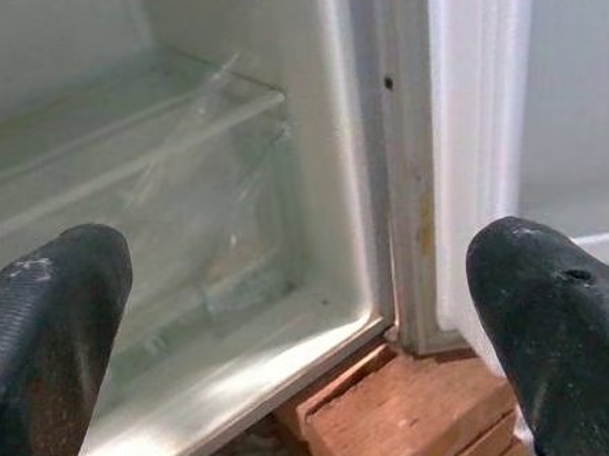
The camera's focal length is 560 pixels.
the point at (15, 333) ↔ the point at (116, 280) distance (cm): 3.1
camera depth of the point at (485, 197) (cm): 36.3
dist the point at (591, 344) to the point at (485, 197) (cm): 30.5
